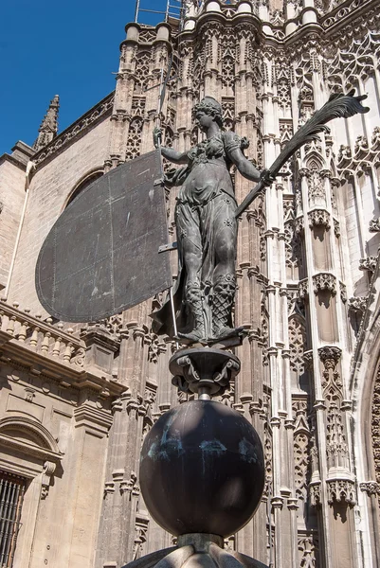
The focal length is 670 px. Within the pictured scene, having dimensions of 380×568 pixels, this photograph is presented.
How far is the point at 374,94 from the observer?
44.7 ft

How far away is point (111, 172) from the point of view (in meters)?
6.25

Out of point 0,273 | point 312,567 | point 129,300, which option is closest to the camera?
point 129,300

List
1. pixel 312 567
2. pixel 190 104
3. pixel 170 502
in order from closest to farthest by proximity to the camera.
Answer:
1. pixel 170 502
2. pixel 312 567
3. pixel 190 104

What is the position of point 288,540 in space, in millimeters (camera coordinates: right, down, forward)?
(1415, 3680, 9641)

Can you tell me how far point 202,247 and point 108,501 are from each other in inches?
240

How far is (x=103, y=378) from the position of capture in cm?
1081

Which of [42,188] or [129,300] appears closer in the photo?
[129,300]

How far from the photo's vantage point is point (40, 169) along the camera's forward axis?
19.2 meters

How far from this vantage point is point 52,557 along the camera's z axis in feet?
31.4

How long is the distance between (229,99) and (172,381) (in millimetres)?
10330

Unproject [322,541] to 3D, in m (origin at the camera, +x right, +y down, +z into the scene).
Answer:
(1.86, 3.63, 9.44)

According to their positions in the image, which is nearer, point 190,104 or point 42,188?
point 190,104

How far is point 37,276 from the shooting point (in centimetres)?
621

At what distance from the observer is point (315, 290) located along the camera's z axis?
11531mm

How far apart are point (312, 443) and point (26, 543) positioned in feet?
14.5

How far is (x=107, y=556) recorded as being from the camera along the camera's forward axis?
948 centimetres

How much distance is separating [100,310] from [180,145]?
884 cm

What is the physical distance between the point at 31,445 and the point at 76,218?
4903 millimetres

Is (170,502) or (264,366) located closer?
(170,502)

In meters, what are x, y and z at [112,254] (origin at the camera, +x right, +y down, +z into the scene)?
(-0.66, -0.26, 5.74)

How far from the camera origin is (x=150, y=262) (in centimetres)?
537

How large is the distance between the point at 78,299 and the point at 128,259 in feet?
1.82
